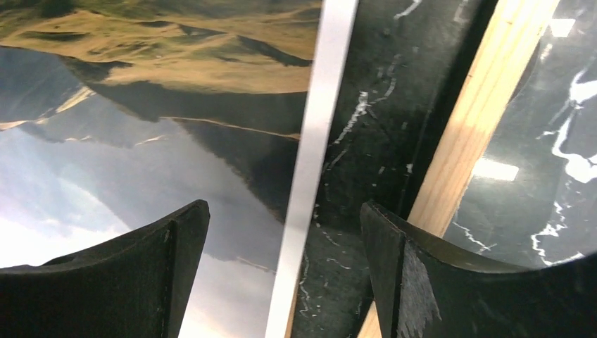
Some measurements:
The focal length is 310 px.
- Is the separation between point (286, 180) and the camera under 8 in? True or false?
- true
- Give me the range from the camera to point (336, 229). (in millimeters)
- About 161 mm.
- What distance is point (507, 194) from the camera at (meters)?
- Its depth is about 0.128 m.
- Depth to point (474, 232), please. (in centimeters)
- 13.9 cm or so.
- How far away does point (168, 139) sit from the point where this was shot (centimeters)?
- I'd say 16.8 cm.
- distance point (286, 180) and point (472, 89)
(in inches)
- I get 3.5 in.
